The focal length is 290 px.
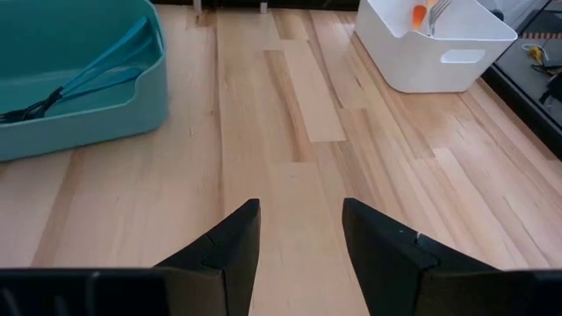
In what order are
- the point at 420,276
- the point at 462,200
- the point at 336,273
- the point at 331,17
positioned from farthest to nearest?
the point at 331,17
the point at 462,200
the point at 336,273
the point at 420,276

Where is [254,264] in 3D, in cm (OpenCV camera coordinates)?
(-0.8, 3.3, 9.0)

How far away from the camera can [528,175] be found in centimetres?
31.1

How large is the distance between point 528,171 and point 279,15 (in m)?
0.410

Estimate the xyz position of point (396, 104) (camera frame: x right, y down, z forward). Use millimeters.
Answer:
(152, -72, 363)

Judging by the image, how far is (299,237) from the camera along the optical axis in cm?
23.8

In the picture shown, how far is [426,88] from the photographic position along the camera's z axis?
0.373 meters

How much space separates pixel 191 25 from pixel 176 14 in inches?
1.61

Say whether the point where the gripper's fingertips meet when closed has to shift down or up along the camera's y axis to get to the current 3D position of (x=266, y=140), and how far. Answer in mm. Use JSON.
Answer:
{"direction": "up", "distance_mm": 40}

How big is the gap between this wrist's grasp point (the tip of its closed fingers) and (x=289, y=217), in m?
0.143

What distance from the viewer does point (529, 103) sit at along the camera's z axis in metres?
0.366

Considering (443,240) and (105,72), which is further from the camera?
(105,72)

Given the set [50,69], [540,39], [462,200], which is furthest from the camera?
[540,39]

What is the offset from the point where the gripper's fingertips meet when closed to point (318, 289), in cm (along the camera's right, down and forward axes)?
(2.0, 7.9, 10.5)

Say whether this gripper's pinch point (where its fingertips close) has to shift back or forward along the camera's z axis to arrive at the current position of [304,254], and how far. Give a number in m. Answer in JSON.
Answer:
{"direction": "forward", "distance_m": 0.120}

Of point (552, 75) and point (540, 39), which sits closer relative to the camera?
point (552, 75)

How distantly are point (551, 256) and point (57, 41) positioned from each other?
0.526m

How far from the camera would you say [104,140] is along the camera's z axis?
0.883 feet

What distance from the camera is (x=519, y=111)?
0.374 m

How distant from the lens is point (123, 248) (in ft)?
0.709

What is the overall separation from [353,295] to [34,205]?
0.264 meters

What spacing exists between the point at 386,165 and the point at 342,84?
13.4 centimetres

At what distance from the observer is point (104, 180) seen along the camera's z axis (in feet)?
0.821

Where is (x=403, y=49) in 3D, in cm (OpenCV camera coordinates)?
(15.2, -13.4, 34.2)

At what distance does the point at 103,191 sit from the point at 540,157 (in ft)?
1.542

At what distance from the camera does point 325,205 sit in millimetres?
259

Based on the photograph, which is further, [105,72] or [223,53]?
[223,53]
